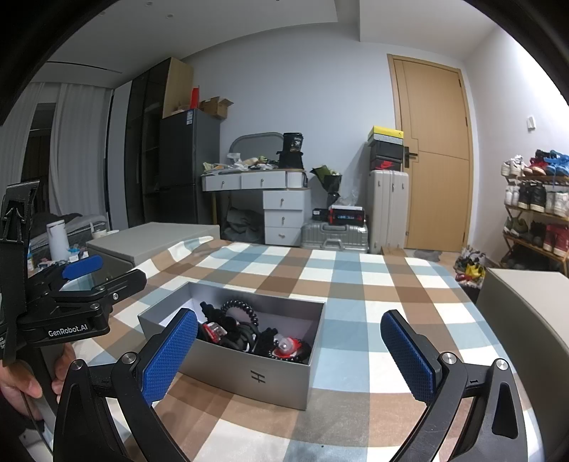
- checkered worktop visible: yes
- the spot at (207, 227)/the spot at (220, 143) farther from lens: spot at (220, 143)
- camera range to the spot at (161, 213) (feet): 6.7
